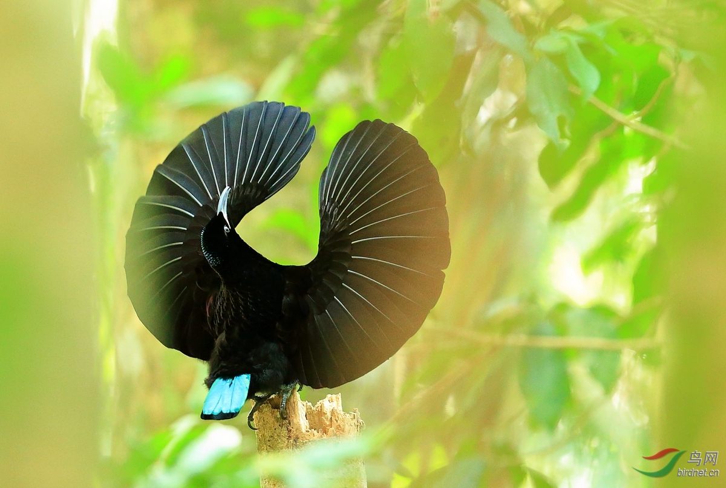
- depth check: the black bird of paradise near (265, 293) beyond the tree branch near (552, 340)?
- no
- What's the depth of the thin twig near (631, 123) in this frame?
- I'd say 82.6 cm.
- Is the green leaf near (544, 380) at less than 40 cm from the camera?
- no
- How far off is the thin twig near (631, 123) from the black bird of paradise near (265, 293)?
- Close to 41.6 cm.
